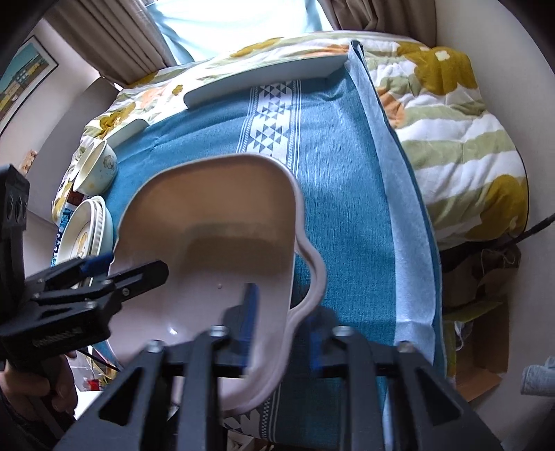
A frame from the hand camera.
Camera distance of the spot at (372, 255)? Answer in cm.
13.0

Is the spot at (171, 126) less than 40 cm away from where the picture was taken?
Yes

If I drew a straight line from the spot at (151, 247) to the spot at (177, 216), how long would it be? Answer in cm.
3.3

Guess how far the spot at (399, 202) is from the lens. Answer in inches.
4.7

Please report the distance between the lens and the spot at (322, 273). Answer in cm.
8.0

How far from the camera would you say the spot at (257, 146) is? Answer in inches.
7.8

